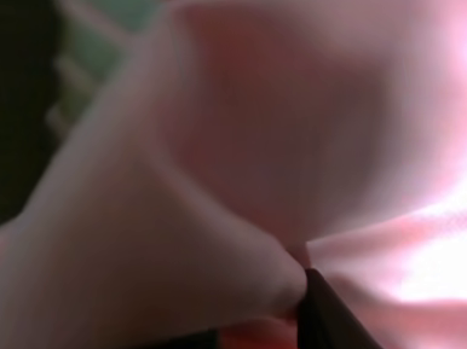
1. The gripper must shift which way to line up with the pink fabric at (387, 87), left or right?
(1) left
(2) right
2
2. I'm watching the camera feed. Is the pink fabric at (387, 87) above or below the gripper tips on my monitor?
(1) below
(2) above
2
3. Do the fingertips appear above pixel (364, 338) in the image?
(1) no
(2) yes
2
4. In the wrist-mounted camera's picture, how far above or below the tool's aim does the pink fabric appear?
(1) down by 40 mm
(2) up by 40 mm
2
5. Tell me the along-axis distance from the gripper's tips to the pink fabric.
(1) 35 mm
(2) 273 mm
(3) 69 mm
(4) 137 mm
1
